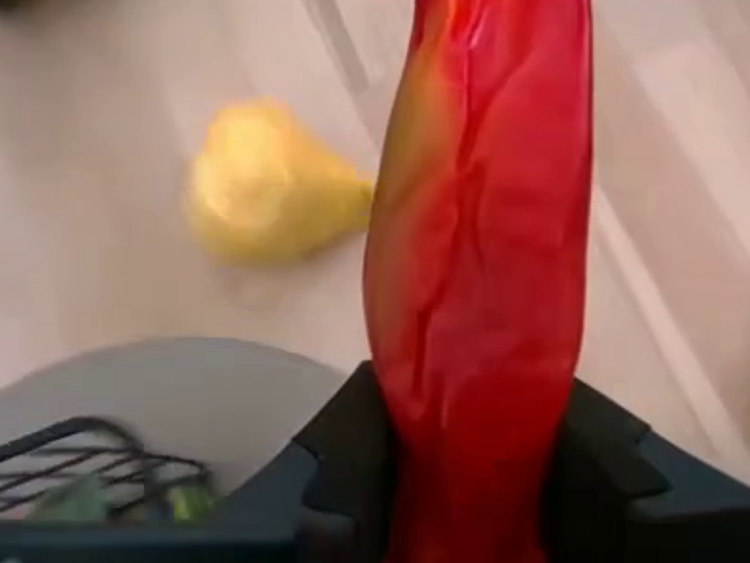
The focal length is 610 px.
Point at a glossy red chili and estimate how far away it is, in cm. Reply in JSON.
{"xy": [480, 228], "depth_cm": 7.3}
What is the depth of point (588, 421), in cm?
7.6
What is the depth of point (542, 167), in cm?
7.2
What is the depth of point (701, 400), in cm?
29.6
